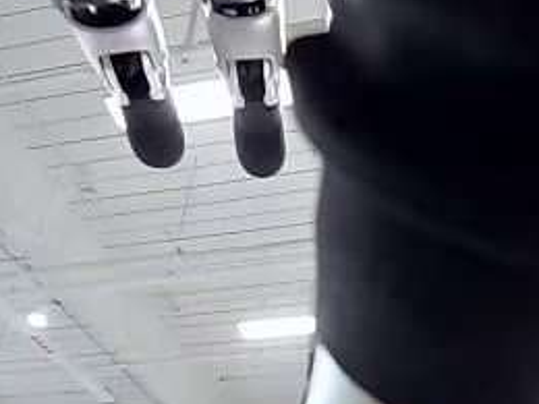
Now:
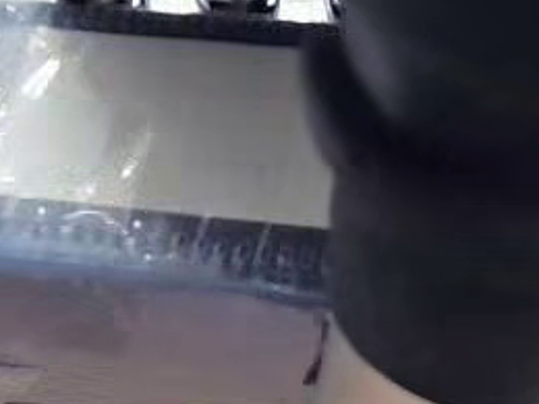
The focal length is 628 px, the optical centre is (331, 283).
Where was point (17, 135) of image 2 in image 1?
out of view
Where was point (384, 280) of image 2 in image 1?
on the gripper
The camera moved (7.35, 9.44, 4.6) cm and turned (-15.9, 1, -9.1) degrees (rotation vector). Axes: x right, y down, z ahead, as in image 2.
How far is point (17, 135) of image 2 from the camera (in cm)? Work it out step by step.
Same point in image 1: out of view, so can't triangulate
Depth: about 9.4 cm
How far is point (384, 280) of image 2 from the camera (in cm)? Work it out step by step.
Same point in image 1: it moves with the camera, so can't triangulate
Depth: about 6.6 cm
